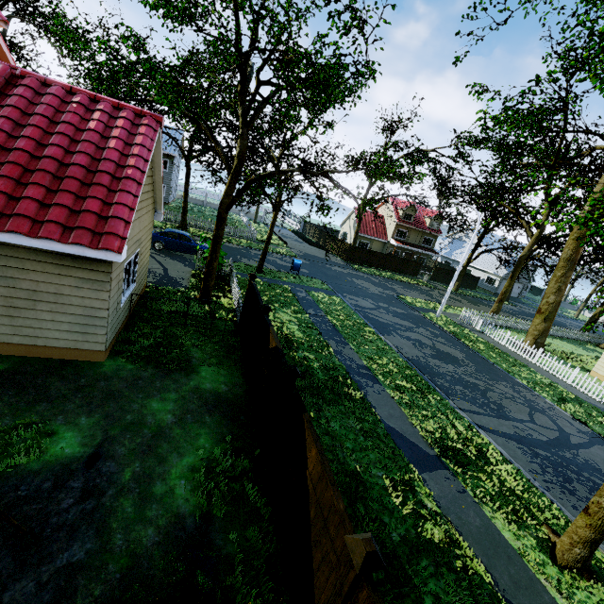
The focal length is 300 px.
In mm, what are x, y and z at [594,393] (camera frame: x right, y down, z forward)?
(16684, 5202, 17250)

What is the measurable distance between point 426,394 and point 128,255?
1167 centimetres

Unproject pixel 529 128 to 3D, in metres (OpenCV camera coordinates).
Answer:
(16.39, -12.45, 21.72)

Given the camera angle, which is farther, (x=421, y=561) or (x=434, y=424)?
(x=434, y=424)

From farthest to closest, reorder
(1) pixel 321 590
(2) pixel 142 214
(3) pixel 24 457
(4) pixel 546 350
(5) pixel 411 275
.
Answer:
(5) pixel 411 275
(4) pixel 546 350
(2) pixel 142 214
(3) pixel 24 457
(1) pixel 321 590

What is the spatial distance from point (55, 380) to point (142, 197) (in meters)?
5.81

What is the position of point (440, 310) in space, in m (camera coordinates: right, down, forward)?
(10.88, 0.71, 23.77)

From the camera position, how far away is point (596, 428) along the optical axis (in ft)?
43.1

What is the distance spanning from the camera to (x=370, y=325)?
18.2 metres

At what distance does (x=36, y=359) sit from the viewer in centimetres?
772

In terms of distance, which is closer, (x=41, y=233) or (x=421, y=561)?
(x=421, y=561)

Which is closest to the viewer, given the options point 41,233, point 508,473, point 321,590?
point 321,590

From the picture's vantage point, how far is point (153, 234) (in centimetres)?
1994

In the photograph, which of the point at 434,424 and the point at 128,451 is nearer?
the point at 128,451

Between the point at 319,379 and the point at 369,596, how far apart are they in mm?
7715

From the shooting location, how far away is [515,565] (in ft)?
20.2

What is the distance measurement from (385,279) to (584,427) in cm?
2259

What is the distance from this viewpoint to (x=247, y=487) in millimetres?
5785

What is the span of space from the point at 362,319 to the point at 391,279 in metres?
18.2

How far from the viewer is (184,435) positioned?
6.65 meters

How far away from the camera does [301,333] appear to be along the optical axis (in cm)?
1380

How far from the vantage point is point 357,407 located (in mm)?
9727

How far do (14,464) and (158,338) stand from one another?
5.13 m
